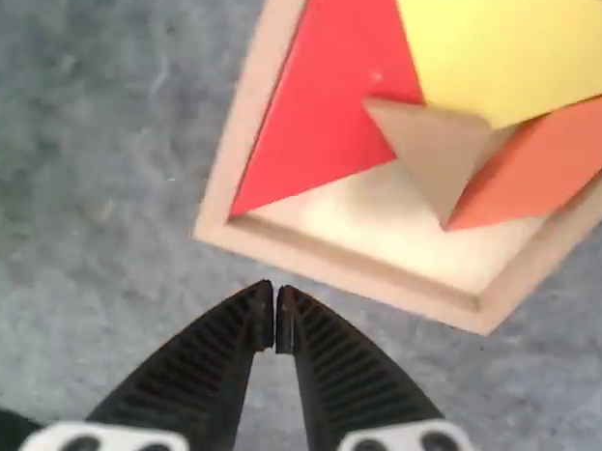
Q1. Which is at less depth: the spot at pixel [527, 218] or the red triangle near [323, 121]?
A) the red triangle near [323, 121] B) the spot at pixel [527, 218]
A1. A

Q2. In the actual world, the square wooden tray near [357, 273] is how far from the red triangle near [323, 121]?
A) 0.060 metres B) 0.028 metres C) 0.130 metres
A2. A

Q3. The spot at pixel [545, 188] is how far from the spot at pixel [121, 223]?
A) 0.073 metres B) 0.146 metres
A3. B

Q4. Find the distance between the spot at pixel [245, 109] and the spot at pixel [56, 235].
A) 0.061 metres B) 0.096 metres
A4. B

